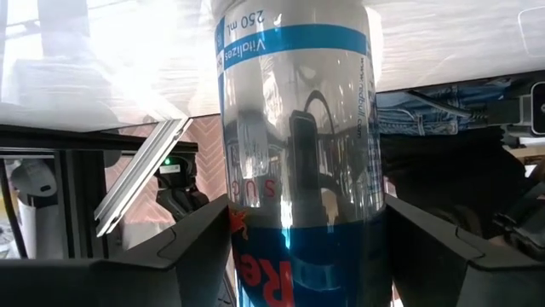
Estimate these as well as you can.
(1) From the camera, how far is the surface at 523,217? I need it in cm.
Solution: 42.4cm
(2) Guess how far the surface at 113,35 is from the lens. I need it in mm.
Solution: 93mm
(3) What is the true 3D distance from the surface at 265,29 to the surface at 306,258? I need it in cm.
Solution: 6.4cm
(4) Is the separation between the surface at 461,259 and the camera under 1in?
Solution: no
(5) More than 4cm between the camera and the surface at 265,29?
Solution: yes
